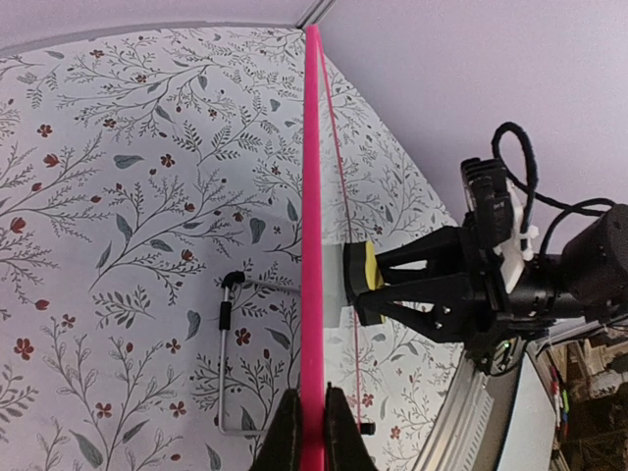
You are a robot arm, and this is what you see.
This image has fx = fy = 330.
Operator: Range to the surface at column 315, row 426, in centimeters?
Robot: Its depth is about 7.8cm.
Operator: Range to the surface at column 411, row 193, in centimeters?
Robot: Its depth is about 61.7cm.
Operator: Range to the surface at column 249, row 329, in centimeters?
Robot: Its depth is about 30.9cm.
Operator: Range to the surface at column 119, row 332, in centimeters?
Robot: Its depth is about 23.5cm.
